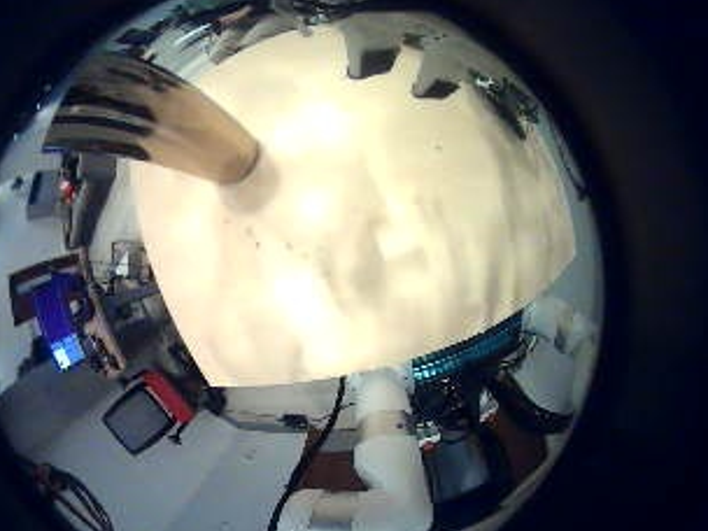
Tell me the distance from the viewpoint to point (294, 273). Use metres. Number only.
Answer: 0.262
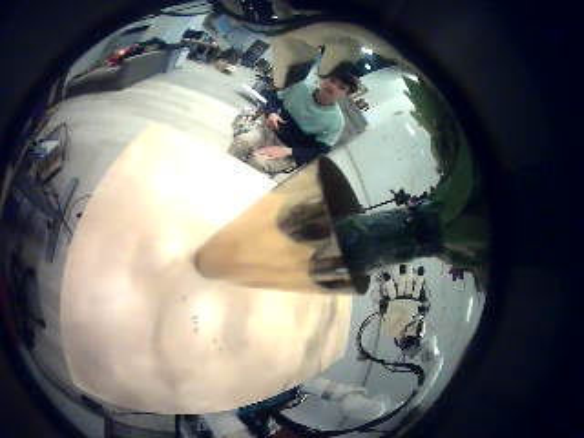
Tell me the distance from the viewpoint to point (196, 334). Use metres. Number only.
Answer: 0.240
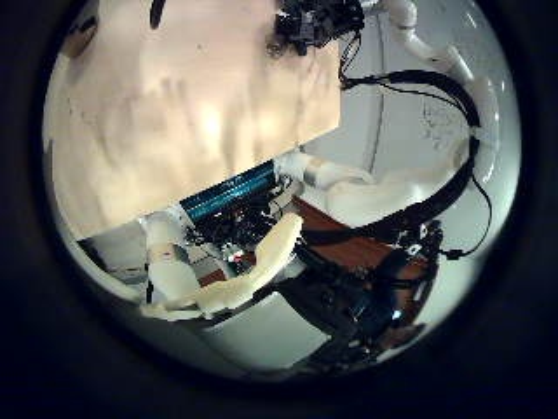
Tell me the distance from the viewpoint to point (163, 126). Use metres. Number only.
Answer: 0.193
